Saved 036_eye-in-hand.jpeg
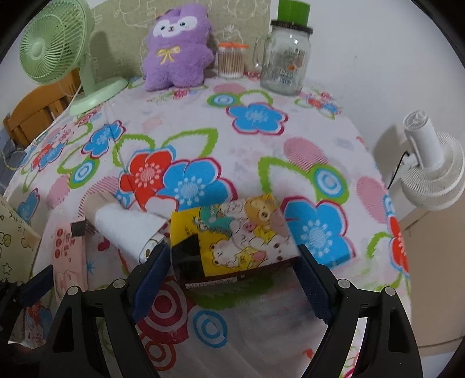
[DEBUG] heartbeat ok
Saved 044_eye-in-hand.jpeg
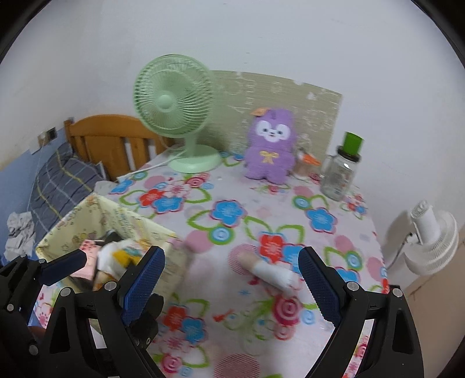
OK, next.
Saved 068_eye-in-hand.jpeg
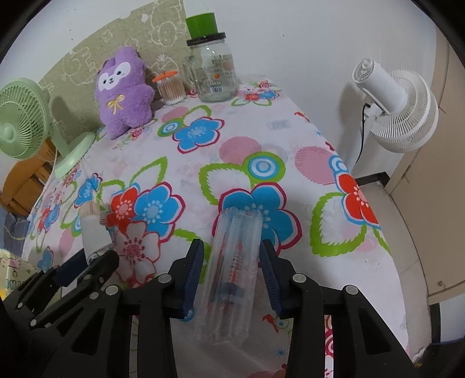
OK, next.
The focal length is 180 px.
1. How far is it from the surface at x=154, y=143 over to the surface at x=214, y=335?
11.1 inches.
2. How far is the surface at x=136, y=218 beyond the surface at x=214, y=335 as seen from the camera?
3.3 inches.
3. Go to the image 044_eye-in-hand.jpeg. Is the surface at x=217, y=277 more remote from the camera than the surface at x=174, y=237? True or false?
True.
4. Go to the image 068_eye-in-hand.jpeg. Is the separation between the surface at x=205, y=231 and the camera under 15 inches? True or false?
True.
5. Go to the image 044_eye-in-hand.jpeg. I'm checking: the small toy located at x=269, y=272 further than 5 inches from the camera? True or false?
True.
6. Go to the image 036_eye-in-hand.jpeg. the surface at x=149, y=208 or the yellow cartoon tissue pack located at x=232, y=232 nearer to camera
The yellow cartoon tissue pack located at x=232, y=232.
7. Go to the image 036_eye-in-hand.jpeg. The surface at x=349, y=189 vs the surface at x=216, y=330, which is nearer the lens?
The surface at x=216, y=330.
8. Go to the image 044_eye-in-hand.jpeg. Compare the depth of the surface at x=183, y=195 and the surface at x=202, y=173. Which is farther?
The surface at x=202, y=173.
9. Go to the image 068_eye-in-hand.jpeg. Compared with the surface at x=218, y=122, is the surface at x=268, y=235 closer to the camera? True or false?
True.
